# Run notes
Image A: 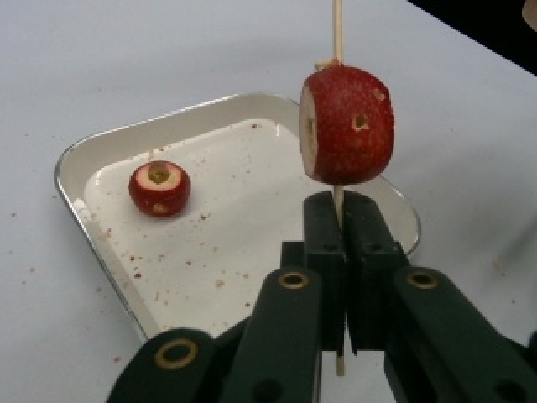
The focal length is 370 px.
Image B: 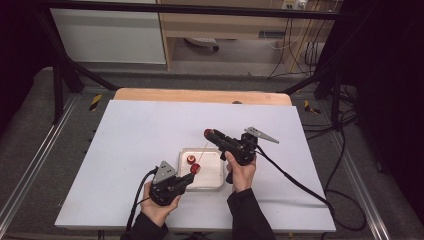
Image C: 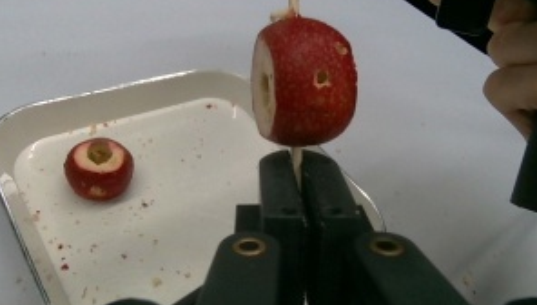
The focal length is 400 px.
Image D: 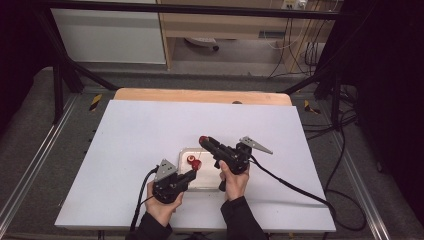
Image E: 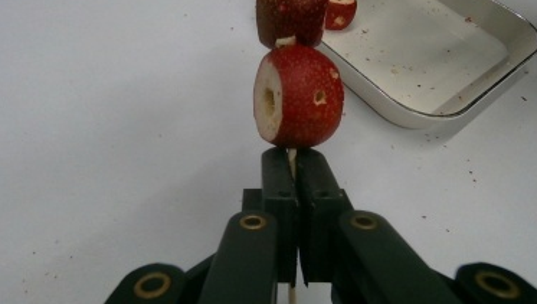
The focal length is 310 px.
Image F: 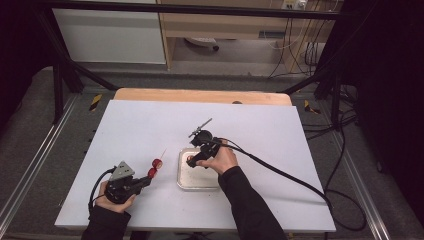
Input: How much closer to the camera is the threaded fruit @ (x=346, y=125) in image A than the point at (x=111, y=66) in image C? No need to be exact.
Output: 179 mm
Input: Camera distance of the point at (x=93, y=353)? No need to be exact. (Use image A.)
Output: 149 mm
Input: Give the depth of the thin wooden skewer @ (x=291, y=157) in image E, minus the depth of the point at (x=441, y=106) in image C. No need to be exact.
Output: -243 mm
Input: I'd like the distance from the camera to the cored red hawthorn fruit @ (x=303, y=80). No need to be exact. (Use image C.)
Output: 75 mm
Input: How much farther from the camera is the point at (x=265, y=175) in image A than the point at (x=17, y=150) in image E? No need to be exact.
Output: 87 mm
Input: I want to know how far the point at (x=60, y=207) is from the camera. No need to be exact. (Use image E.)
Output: 125 mm
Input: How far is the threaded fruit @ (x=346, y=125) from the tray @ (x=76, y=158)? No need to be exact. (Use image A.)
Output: 166 mm
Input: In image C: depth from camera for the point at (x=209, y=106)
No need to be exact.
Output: 247 mm
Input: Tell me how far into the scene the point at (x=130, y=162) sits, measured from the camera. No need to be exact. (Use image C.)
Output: 178 mm
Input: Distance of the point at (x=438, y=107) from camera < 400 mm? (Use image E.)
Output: Yep
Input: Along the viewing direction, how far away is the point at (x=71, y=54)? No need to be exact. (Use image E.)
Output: 172 mm
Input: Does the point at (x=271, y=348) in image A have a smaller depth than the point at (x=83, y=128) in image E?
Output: Yep
